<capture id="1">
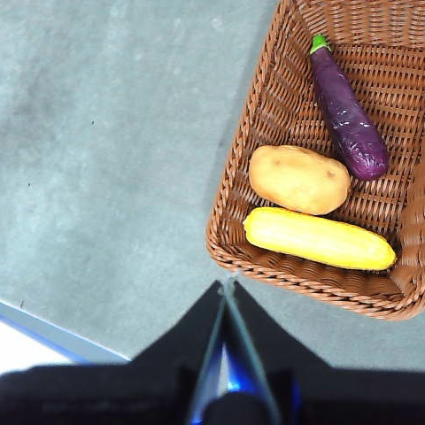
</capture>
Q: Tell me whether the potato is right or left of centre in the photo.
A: right
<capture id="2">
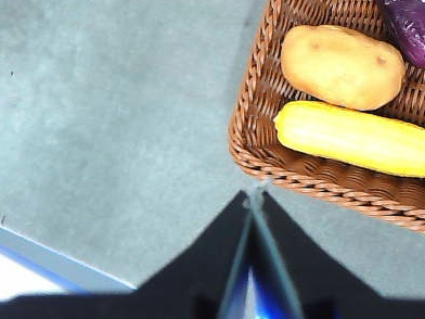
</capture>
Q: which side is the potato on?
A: right
